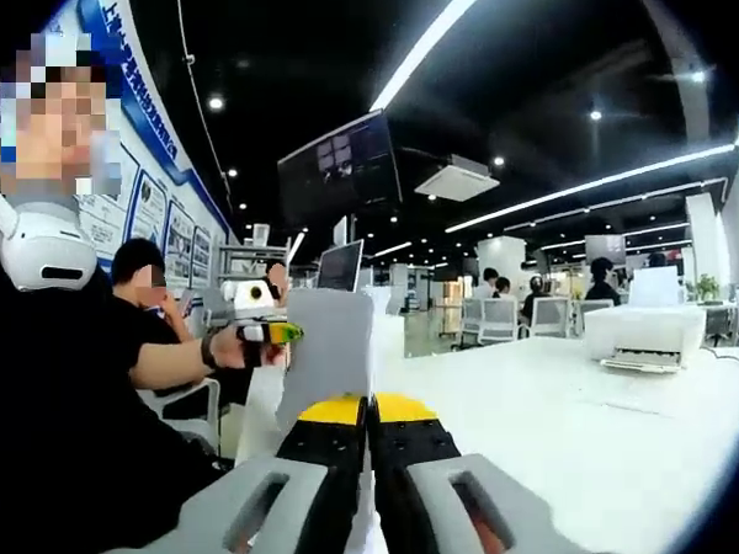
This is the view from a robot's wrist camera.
> At what distance from the camera does the point at column 240, row 218 appear? A rough figure will do.
Around 5.32 m.
> Okay, the point at column 330, row 405 versus the point at column 171, row 195: which one's closer to the camera?
The point at column 330, row 405, by the look of it.
> From the camera, how far is the point at column 542, row 420? A rough figure will do.
Maybe 0.30 m.
> Measure how much further back the point at column 437, row 115 is relative to the point at column 479, row 351. A rough figure will do.
1.53 m.
> What is the depth value of the point at column 540, row 468? A rough figure will do.
About 0.19 m.
